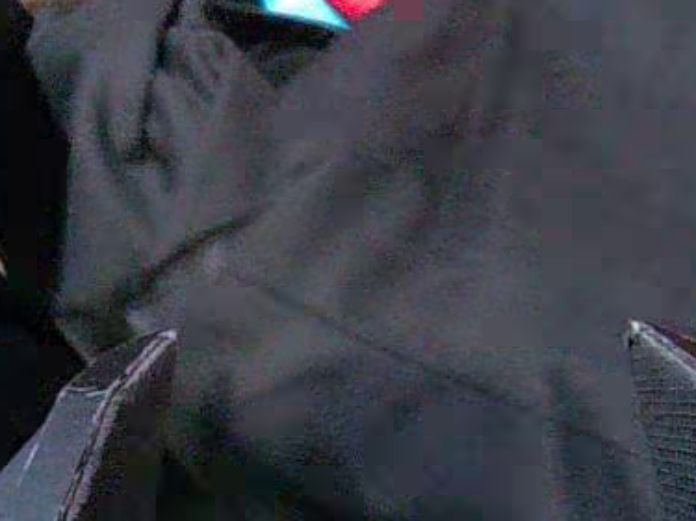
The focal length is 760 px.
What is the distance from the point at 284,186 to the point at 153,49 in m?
0.07

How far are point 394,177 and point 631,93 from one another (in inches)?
2.82

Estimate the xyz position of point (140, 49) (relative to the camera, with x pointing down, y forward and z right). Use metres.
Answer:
(-0.064, 0.227, -0.063)

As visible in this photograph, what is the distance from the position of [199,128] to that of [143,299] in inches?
1.96

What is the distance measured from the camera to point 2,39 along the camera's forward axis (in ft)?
0.76

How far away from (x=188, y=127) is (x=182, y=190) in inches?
0.84

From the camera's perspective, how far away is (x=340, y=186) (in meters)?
0.19

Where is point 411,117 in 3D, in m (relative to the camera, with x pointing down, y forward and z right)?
(-0.038, 0.204, 0.017)

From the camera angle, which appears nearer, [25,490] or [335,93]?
[25,490]

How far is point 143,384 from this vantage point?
9.5cm

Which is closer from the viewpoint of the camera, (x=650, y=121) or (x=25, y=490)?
(x=25, y=490)

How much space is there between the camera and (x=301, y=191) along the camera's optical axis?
19.2cm

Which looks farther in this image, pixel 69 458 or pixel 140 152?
pixel 140 152

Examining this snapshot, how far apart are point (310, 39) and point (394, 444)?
5.19 inches

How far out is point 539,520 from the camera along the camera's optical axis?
173 millimetres

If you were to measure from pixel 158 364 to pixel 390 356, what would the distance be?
0.09 m

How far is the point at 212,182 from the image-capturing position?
0.20m

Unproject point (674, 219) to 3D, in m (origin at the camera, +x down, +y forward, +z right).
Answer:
(-0.010, 0.199, 0.084)

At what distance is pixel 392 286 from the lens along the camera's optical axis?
0.19m

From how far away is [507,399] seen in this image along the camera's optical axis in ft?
0.58

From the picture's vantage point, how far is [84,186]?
21.5 cm
